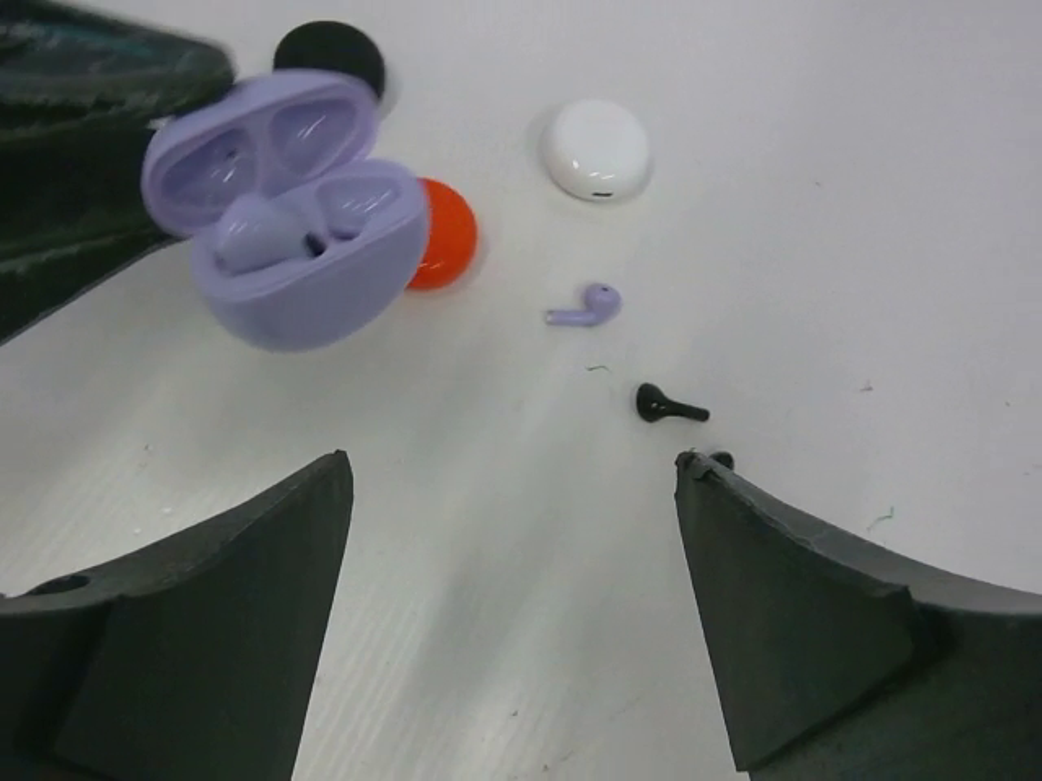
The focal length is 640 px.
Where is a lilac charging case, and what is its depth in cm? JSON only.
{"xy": [290, 137], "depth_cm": 12.0}
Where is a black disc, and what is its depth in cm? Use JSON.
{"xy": [337, 47], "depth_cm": 27.8}
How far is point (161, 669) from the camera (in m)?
0.068
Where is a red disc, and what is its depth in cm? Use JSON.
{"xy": [453, 226], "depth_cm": 25.8}
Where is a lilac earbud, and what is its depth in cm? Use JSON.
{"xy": [603, 300], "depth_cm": 26.7}
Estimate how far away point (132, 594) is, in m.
0.068
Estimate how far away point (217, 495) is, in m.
0.232
